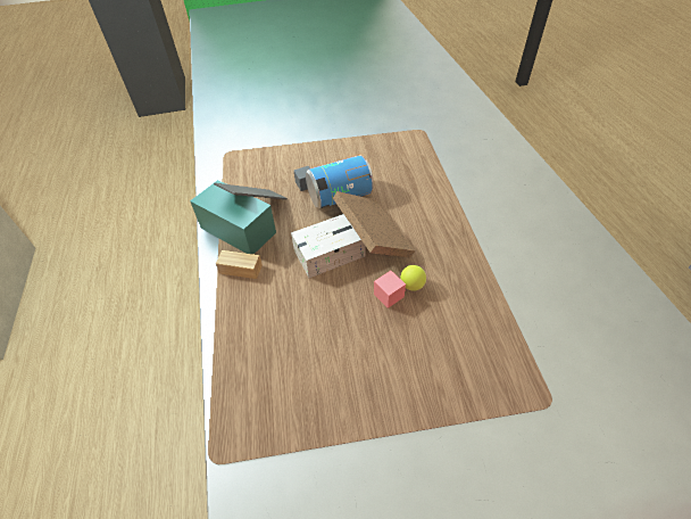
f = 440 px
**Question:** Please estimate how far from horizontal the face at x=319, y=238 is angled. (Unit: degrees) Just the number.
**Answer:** 0

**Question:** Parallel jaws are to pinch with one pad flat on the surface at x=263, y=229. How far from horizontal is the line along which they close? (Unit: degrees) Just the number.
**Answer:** 0

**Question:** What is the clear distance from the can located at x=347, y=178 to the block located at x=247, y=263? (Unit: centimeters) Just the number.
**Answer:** 14.7

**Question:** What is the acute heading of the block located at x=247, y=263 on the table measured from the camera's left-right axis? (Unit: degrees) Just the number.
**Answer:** 11

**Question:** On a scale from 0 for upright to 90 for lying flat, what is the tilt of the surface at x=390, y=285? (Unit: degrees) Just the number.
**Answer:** 89

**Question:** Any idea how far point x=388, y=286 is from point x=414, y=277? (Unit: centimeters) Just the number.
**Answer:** 4.3

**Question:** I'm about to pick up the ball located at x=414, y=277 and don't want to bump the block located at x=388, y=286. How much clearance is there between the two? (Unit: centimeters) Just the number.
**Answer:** 0.5

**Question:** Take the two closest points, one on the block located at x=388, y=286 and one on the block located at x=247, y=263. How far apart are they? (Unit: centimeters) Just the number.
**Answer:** 19.3

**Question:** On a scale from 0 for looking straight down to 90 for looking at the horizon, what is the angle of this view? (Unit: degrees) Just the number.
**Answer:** 40

